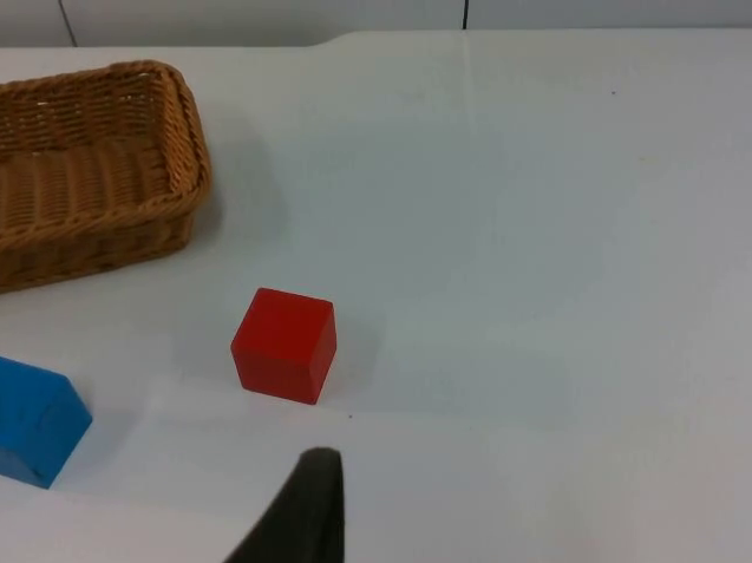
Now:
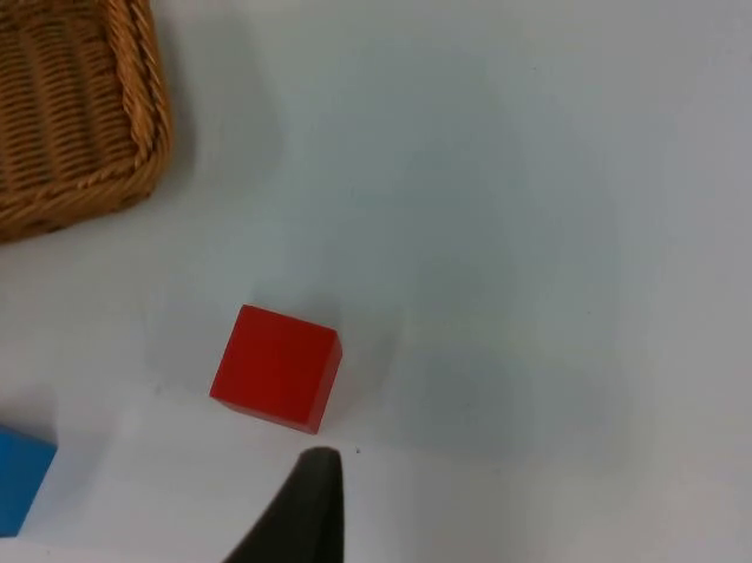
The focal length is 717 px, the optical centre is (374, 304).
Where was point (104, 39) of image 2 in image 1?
[158, 148]
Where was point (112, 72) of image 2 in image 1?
[163, 167]
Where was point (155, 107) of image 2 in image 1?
[199, 163]
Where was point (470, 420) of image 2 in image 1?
[445, 393]
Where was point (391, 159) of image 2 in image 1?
[374, 222]
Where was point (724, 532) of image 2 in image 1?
[669, 471]
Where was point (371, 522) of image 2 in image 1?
[363, 470]
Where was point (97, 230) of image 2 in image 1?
[140, 270]
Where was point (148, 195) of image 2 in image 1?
[184, 245]
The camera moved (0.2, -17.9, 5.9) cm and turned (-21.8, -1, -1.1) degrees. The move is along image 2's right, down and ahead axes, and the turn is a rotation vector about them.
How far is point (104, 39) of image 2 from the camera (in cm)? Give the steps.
In image 1: (158, 148)
Lens distortion: small
Without the rotation = (158, 148) rotated by (21.8, 1, 1.1) degrees = (141, -184)
Parallax in y = -184 - 39 = -223 px
Pixels from centre = -184 - 304 = -488 px
Depth = (focal length * move down - pixels from centre * move ahead) / parallax = (717 * (-17.9) - (-488) * 5.9) / (-223) = (-12834.3 - (-2879.2)) / (-223) = -9955.1 / (-223) = 44.6 cm
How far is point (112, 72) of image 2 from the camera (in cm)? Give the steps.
In image 1: (163, 167)
Lens distortion: small
Without the rotation = (163, 167) rotated by (21.8, 1, 1.1) degrees = (149, -158)
Parallax in y = -158 - 72 = -230 px
Pixels from centre = -158 - 304 = -462 px
Depth = (focal length * move down - pixels from centre * move ahead) / parallax = (717 * (-17.9) - (-462) * 5.9) / (-230) = (-12834.3 - (-2725.8)) / (-230) = -10108.5 / (-230) = 44.0 cm
